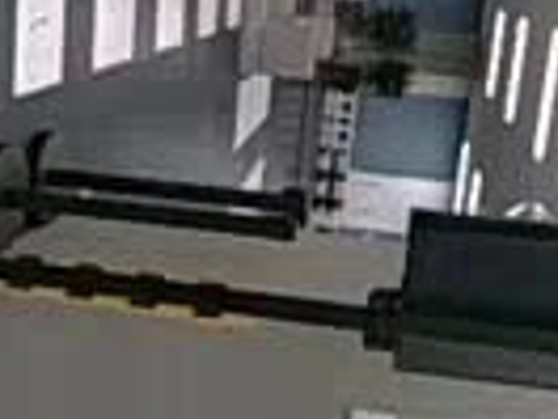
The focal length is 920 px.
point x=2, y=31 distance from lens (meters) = 2.564
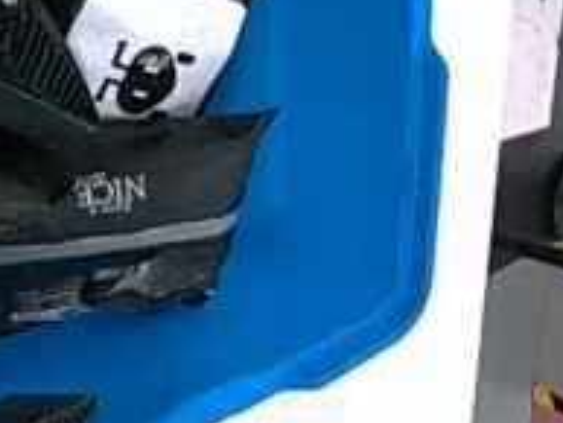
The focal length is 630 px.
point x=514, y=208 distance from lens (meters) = 2.088
